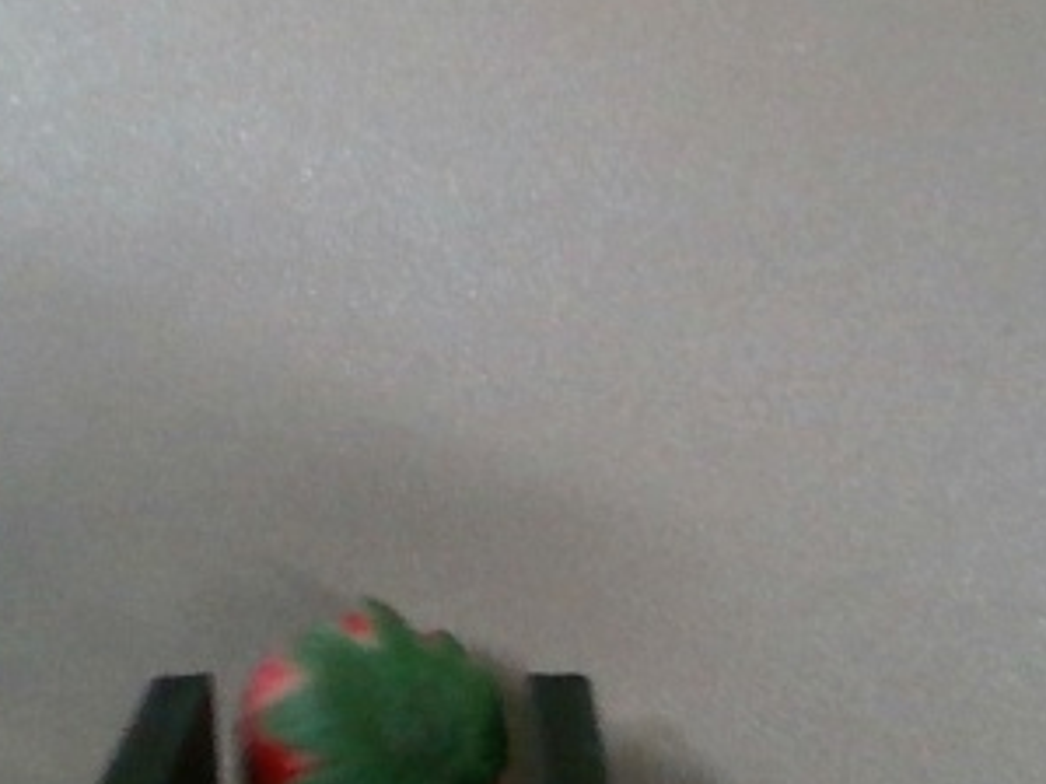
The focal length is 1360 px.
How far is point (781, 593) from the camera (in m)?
0.174
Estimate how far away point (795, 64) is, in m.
0.190
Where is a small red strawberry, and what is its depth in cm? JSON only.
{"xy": [372, 761], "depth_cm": 14.6}
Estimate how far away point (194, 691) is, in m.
0.162
